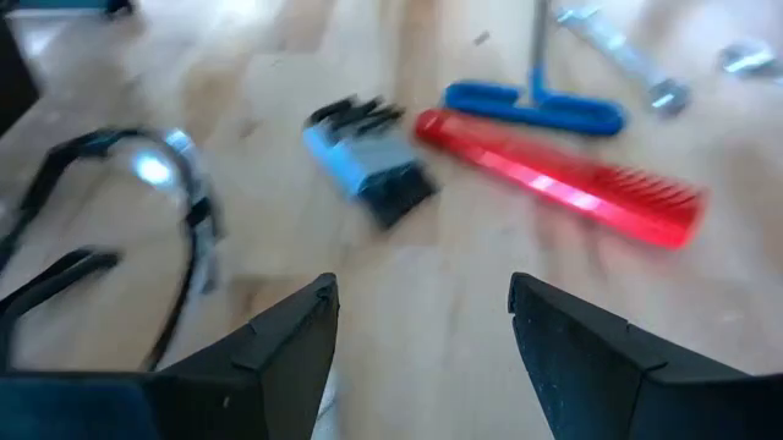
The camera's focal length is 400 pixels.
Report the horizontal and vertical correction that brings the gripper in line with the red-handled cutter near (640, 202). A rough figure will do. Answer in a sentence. Move 10cm right and 1cm up.
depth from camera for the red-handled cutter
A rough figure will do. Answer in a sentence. Its depth is about 17cm.
